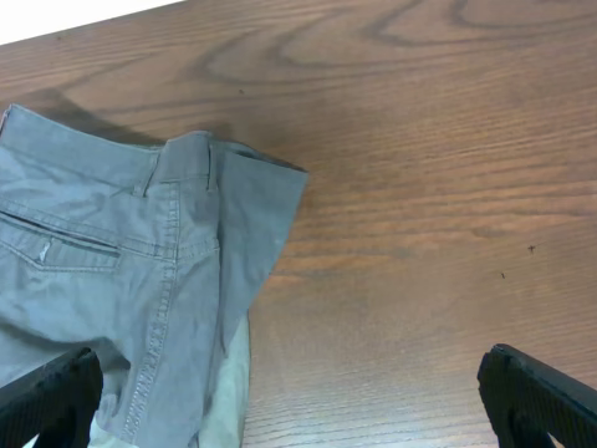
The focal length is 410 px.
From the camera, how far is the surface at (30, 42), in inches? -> 19 in.
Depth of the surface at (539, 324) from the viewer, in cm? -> 37 cm.
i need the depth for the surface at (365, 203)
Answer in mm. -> 403 mm.
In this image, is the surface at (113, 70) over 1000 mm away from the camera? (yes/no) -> No.
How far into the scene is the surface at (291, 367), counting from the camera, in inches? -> 15 in.
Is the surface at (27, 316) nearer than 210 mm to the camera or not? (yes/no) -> No.
